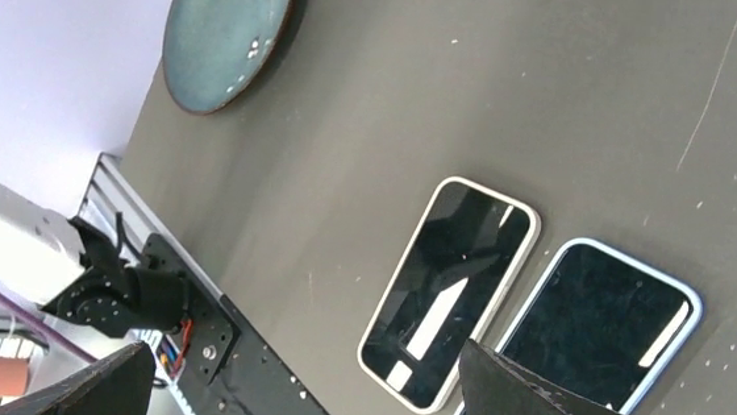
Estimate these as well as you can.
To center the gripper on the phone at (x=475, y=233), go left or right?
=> right
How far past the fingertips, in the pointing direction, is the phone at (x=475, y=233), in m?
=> ~0.156 m
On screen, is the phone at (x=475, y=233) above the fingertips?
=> yes
